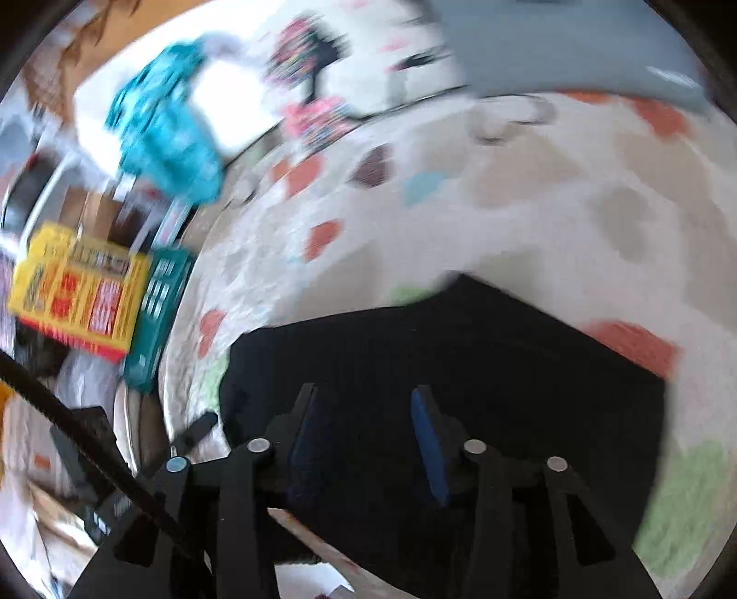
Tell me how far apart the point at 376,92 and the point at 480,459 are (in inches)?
17.95

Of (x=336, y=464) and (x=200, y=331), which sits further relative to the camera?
(x=200, y=331)

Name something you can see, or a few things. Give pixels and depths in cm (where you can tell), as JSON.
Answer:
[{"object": "teal cloth", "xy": [161, 134], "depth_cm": 42.9}, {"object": "heart-patterned rug", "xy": [576, 221], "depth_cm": 16.5}, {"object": "yellow box", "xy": [78, 290]}, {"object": "black pants", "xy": [461, 369], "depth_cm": 17.9}]

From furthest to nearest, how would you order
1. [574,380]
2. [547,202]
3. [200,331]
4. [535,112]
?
[200,331]
[535,112]
[547,202]
[574,380]

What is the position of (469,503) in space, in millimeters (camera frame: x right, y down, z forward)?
(29, 52, 62)

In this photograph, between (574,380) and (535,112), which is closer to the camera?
(574,380)

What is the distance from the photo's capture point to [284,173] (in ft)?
1.63

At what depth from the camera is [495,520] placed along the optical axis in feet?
0.15

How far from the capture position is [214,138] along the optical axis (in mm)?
519

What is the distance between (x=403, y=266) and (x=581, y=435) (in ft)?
0.68

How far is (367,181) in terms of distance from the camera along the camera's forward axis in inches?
13.79

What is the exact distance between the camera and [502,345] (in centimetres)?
16.6

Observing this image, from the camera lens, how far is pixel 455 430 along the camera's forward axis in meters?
0.08

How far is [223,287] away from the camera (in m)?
0.47

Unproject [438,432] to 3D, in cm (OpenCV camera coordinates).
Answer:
(2.4, 3.7, 8.4)

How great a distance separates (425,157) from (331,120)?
204 mm

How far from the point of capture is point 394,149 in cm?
33.9
